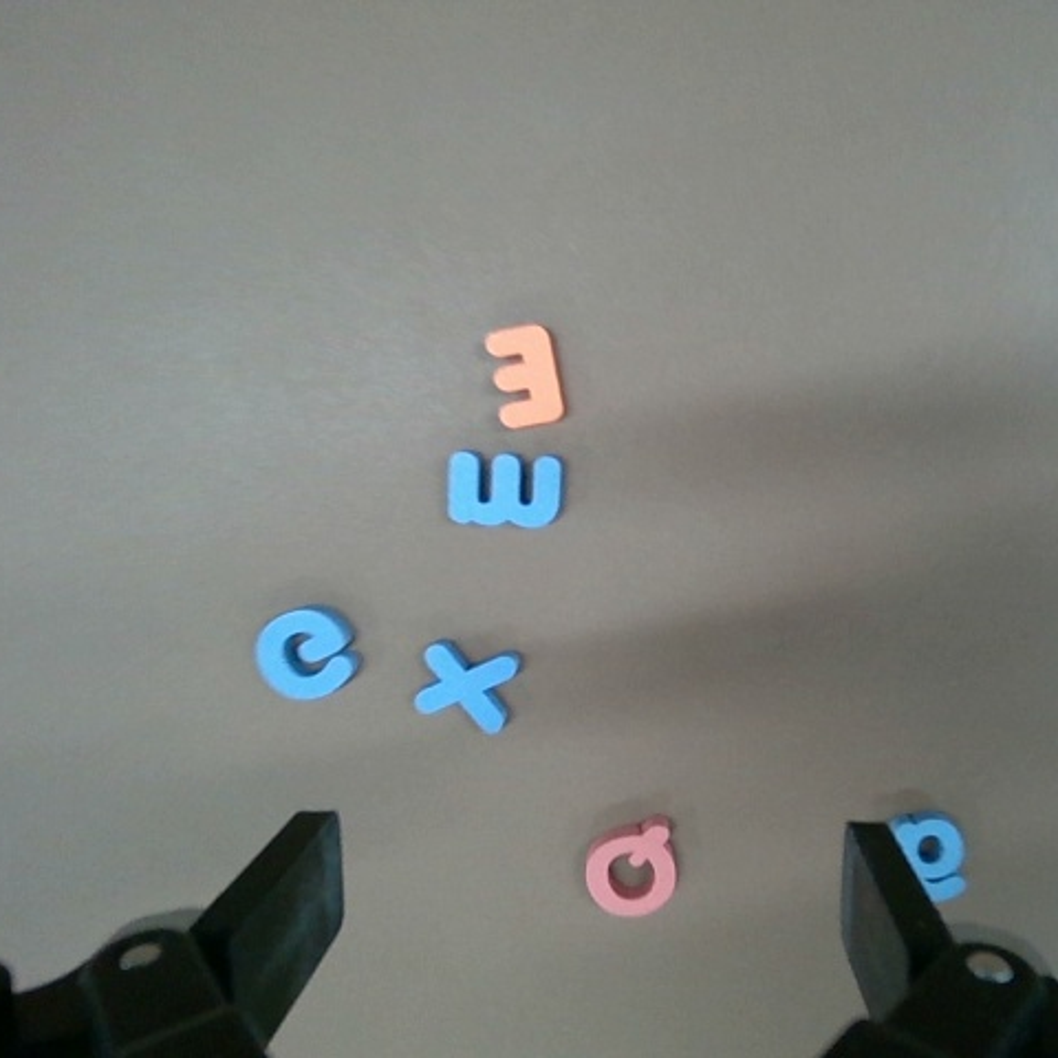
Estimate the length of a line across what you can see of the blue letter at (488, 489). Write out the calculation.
True size ≈ 3.8 cm
Edges: (448, 488), (562, 492)
Apparent size = √((562 − 448)² + (492 − 488)²) = 114 px
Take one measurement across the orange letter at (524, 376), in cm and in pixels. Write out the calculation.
True size ≈ 3.2 cm
Edges: (515, 326), (533, 424)
Apparent size = √((533 − 515)² + (424 − 326)²) = 100 px
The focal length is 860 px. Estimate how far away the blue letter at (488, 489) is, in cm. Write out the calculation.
Distance from the camera = focal length × true size ÷ apparent size = 860 × 3.8 ÷ 114 = 28.7 cm
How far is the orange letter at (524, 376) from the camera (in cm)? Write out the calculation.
Distance from the camera = focal length × true size ÷ apparent size = 860 × 3.2 ÷ 100 = 27.5 cm
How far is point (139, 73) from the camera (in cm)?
26.7
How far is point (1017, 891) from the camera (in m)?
0.322
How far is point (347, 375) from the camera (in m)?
0.284
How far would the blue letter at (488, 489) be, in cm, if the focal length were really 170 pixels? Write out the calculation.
Distance from the camera = focal length × true size ÷ apparent size = 170 × 3.8 ÷ 114 = 5.7 cm
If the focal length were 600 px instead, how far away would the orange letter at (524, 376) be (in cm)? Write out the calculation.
Distance from the camera = focal length × true size ÷ apparent size = 600 × 3.2 ÷ 100 = 19.2 cm
